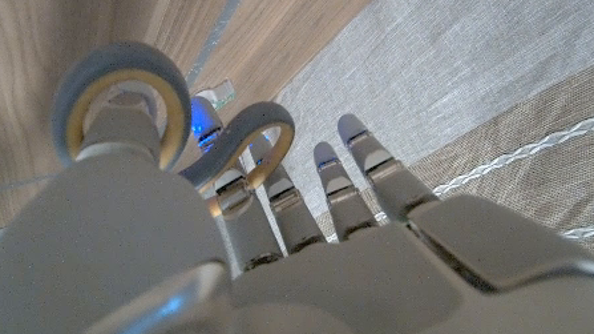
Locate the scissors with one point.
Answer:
[173, 123]

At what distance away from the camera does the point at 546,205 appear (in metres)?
0.410

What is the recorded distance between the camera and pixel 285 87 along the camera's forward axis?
0.653 meters

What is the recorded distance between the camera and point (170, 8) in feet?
0.931

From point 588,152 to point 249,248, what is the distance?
0.439m

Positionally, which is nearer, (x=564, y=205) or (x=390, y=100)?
(x=564, y=205)

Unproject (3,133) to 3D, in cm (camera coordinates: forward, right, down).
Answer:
(31.5, -34.0, -3.5)

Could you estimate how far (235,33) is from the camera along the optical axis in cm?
37.7

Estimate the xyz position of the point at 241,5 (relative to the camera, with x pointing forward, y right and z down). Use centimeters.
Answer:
(33.6, -6.5, -16.9)

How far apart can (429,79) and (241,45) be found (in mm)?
286

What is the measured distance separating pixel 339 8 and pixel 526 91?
268 millimetres

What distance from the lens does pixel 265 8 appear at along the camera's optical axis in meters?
0.364

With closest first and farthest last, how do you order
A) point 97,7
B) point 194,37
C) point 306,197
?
point 97,7, point 194,37, point 306,197

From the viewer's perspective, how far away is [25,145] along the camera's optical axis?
35.7cm

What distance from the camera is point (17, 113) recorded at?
29.9 centimetres

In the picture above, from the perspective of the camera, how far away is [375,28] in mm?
503

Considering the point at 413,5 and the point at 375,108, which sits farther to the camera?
the point at 375,108

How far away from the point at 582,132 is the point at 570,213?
9.4cm
